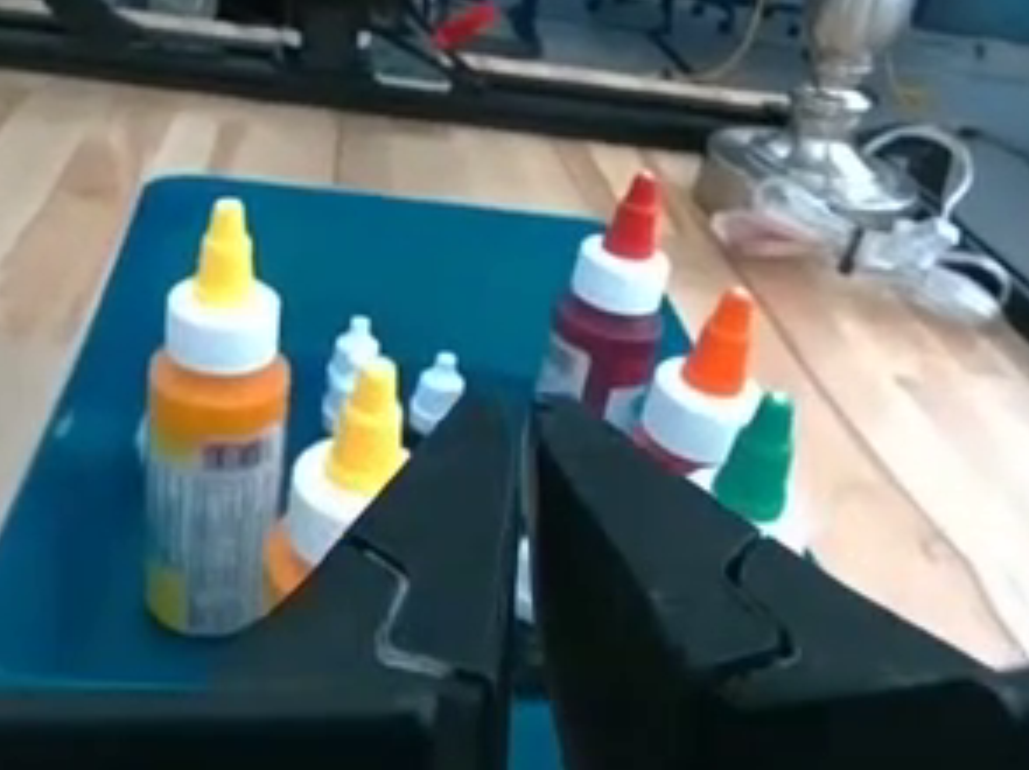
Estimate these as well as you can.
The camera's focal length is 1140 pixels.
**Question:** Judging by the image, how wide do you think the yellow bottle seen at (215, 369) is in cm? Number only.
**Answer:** 3.4

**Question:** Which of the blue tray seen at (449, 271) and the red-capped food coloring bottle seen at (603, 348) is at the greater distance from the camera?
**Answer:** blue tray

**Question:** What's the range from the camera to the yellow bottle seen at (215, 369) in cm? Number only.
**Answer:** 26.9

